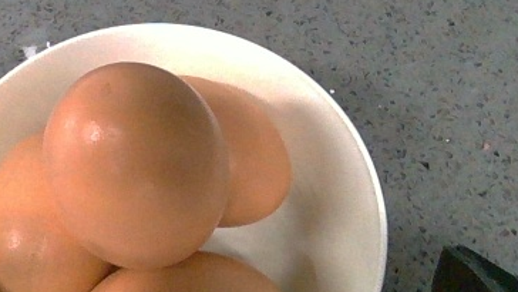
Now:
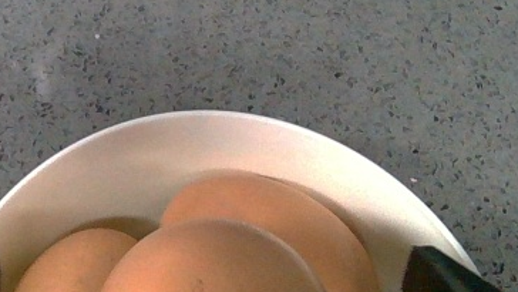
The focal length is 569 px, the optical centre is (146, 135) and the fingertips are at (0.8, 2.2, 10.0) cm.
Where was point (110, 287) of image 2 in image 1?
[50, 118]
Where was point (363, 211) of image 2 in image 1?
[275, 99]
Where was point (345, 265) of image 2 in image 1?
[254, 131]
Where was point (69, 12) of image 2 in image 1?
out of view
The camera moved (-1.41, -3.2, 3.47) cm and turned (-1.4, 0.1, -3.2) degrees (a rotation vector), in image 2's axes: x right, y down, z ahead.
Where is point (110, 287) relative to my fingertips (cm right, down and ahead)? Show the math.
Match in image 1: (50, 118)
Lens distortion: small
Corrected for the turn = (50, 118) rotated by (1.4, -0.1, 3.2) degrees = (50, 99)
Parallax in y = 99 - 287 = -188 px
Pixels from centre = 99 - 135 = -36 px
Depth = (focal length * move down - pixels from centre * move ahead) / parallax = (569 * (-3.2) - (-36) * 3.47) / (-188) = (-1820.8 - (-124.92)) / (-188) = -1695.88 / (-188) = 9.0 cm
Right of the camera = (x - centre x) * depth / focal length = (110 - 146) * 9.0 / 569 = -0.6 cm
Down from the camera = (y - centre y) * depth / focal length = (287 - 135) * 9.0 / 569 = 2.4 cm
From the fingertips = (right, down, depth) - fingertips = (-0.6, 2.4, 9.0) - (0.8, 2.2, 10.0) = (-1.4, 0.2, -1.0) cm
Is that point where the fingertips would close? yes
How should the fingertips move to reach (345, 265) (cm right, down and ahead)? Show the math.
Match in image 1: (254, 131)
Lens distortion: small
Corrected for the turn = (254, 131) rotated by (1.4, -0.1, 3.2) degrees = (253, 123)
Parallax in y = 123 - 265 = -142 px
Pixels from centre = 123 - 135 = -12 px
Depth = (focal length * move down - pixels from centre * move ahead) / parallax = (569 * (-3.2) - (-12) * 3.47) / (-142) = (-1820.8 - (-41.64)) / (-142) = -1779.16 / (-142) = 12.5 cm
Right of the camera = (x - centre x) * depth / focal length = (345 - 146) * 12.5 / 569 = 4.4 cm
Down from the camera = (y - centre y) * depth / focal length = (265 - 135) * 12.5 / 569 = 2.9 cm
From the fingertips = (right, down, depth) - fingertips = (4.4, 2.9, 12.5) - (0.8, 2.2, 10.0) = (3.6, 0.7, 2.5) cm
Is that point where the fingertips would close? no
